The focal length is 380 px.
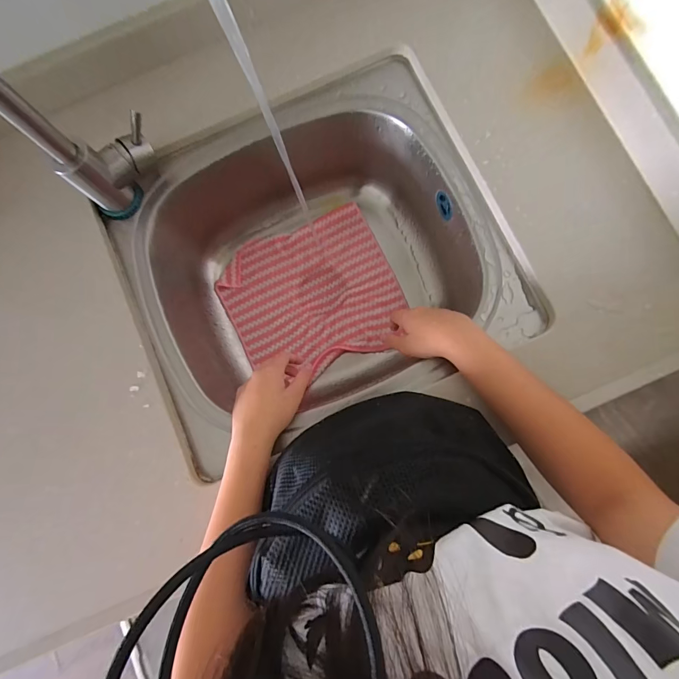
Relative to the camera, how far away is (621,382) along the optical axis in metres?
0.389

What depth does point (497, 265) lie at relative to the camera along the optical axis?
0.434 m

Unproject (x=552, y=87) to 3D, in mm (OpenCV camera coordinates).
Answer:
(246, -292, 438)

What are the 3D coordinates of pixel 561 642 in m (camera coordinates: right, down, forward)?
(0.093, 0.127, 0.159)

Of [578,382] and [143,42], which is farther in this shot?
[143,42]

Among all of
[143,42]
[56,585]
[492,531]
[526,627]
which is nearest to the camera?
[526,627]

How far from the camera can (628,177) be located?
1.383 ft

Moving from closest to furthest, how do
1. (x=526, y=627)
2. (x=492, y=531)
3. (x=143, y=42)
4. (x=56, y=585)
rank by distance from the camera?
1. (x=526, y=627)
2. (x=492, y=531)
3. (x=56, y=585)
4. (x=143, y=42)

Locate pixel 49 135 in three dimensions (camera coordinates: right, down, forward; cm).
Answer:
(-26.1, -18.4, 34.0)

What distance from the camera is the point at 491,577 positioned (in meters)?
0.189

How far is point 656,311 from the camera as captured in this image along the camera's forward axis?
15.86 inches

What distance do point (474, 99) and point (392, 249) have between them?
223mm

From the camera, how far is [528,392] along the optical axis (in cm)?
34.9

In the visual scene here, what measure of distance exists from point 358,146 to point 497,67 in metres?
0.182

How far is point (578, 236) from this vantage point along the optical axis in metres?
0.415

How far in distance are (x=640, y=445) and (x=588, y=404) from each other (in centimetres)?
107.7

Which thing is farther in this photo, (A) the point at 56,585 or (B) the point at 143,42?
(B) the point at 143,42

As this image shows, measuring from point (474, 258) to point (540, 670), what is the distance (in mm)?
384

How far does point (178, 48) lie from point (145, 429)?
47.1 cm

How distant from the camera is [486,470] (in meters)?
0.303

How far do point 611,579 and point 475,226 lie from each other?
0.365 meters

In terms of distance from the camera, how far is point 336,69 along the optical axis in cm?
46.0
